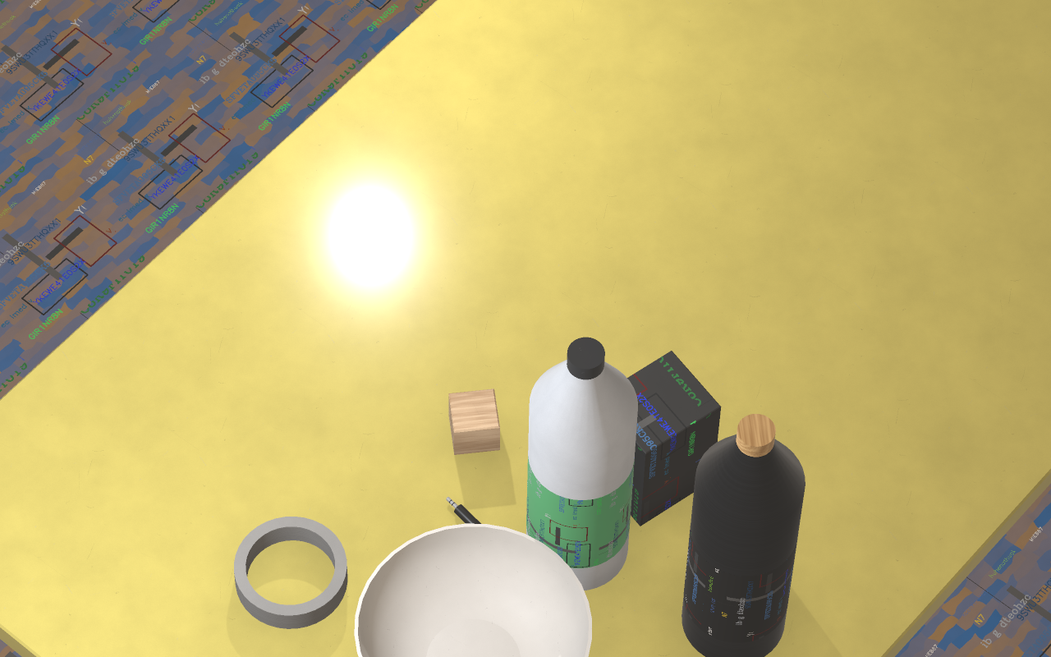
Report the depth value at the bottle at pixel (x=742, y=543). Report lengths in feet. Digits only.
9.8
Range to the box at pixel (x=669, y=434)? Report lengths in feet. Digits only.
10.3
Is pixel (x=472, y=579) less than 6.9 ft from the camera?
no
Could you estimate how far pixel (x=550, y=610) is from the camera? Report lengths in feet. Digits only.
10.4
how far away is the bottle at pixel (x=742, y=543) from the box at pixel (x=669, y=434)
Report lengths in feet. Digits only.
0.6
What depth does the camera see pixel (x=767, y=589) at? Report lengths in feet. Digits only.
10.0
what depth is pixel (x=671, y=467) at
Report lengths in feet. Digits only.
10.4
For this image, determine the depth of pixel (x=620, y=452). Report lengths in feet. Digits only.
9.9
